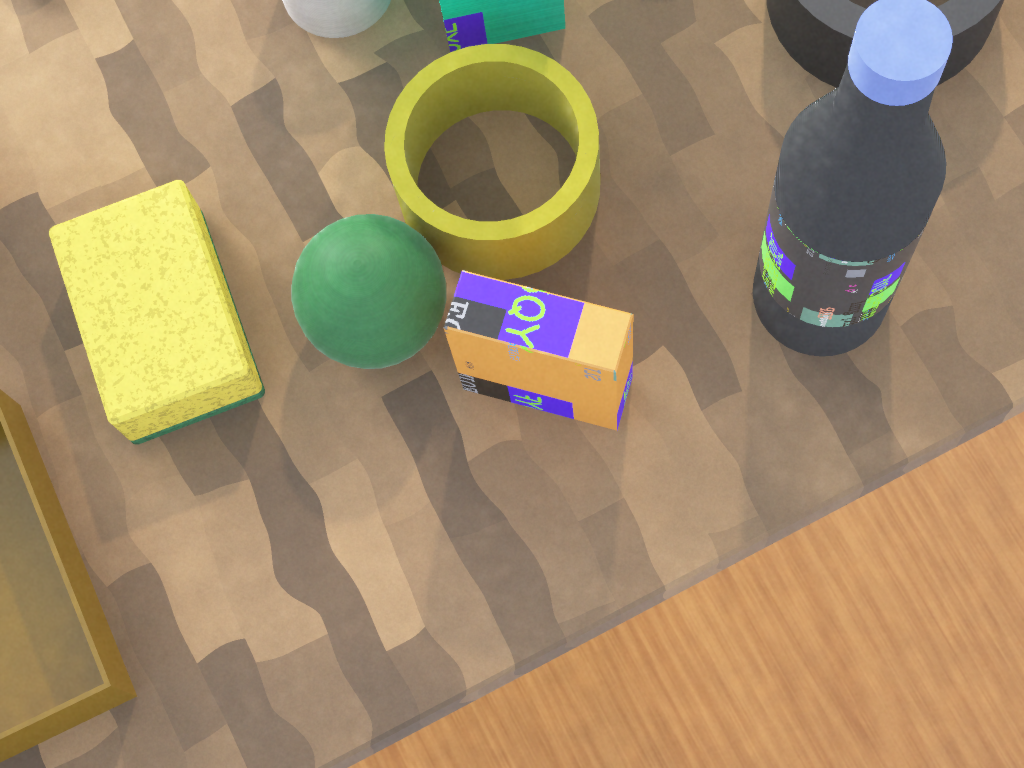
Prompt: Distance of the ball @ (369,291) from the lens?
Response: 68.4 centimetres

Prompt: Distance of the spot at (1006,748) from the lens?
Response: 156.8 centimetres

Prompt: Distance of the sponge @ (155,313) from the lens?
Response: 71.6 centimetres

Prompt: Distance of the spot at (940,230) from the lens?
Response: 74.3 centimetres

